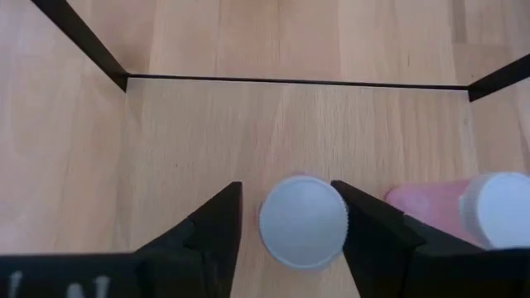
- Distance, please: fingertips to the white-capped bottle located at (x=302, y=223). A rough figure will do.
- Looks like 3 cm.
